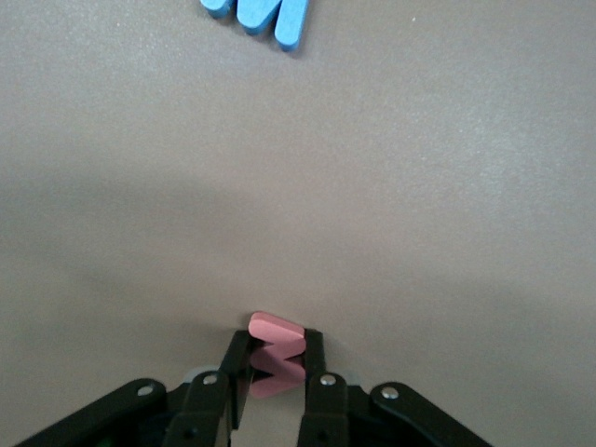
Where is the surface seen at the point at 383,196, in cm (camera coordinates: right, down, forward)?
(3.4, -1.2, 14.7)

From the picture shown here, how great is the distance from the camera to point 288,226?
149mm

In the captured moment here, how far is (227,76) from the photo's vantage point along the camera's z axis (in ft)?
0.459

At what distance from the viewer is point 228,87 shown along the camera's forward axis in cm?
14.0

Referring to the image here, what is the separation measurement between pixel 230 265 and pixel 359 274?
2.14 inches

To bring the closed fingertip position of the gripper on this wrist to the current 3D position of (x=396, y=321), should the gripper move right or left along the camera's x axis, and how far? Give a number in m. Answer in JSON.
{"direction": "right", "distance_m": 0.051}

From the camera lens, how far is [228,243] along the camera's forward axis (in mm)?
150

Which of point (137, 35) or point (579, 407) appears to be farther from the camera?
point (579, 407)

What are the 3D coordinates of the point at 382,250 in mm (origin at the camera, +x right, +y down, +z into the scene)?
(34, 9, 151)

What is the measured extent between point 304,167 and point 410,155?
0.140 feet

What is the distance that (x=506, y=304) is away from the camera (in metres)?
0.155

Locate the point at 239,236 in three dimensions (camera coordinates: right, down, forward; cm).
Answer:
(-2.5, 0.4, 14.9)

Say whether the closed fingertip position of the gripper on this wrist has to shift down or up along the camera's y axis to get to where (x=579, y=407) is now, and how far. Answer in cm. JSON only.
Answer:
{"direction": "down", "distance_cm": 1.9}

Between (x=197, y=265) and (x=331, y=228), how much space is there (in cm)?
5.8

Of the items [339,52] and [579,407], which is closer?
[339,52]

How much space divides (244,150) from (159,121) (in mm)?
35

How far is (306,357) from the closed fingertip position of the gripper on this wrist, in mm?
31

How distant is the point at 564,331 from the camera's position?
6.19 inches

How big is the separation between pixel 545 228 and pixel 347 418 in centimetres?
11.7

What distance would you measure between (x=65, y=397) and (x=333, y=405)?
0.424ft

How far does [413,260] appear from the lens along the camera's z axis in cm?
15.1

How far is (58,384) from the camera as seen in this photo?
15.8cm

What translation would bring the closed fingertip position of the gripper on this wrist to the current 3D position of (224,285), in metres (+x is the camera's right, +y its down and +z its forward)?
(-0.022, -0.038, -0.012)

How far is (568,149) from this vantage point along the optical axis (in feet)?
0.477
